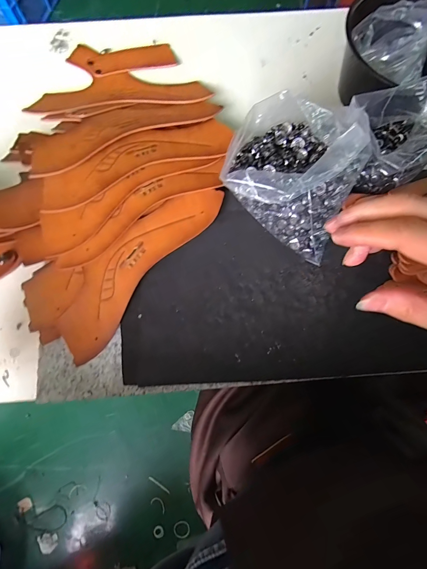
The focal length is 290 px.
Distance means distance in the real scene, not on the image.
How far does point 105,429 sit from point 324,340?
96.2cm

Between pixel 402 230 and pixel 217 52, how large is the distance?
1.387 ft

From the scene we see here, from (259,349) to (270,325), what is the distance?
28mm

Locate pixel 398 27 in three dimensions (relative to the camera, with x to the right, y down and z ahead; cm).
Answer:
(23.4, -32.5, 36.3)

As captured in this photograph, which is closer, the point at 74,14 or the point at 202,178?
the point at 202,178

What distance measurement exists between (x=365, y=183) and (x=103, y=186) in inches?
11.21

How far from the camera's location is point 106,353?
1.002 ft

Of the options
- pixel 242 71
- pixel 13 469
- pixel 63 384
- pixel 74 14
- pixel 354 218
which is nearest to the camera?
pixel 354 218

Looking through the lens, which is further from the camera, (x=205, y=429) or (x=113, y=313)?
(x=205, y=429)

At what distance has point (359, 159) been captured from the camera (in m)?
0.274

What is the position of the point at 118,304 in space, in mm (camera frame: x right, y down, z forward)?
(-101, 22, 307)

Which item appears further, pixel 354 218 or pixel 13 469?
pixel 13 469

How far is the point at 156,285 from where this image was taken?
1.028ft

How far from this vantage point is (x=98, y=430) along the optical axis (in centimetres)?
100.4

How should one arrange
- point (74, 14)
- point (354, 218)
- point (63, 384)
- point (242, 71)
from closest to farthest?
point (354, 218)
point (63, 384)
point (242, 71)
point (74, 14)

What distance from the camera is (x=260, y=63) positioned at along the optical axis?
420mm

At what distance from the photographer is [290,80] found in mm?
414

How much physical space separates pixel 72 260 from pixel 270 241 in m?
0.211

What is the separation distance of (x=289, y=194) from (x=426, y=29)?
0.290 meters

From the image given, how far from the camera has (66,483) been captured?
995 millimetres

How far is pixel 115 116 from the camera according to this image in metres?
0.345

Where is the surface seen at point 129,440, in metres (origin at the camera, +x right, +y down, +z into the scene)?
(-0.292, 0.543, 1.003)

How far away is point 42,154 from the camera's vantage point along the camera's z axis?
0.292 m
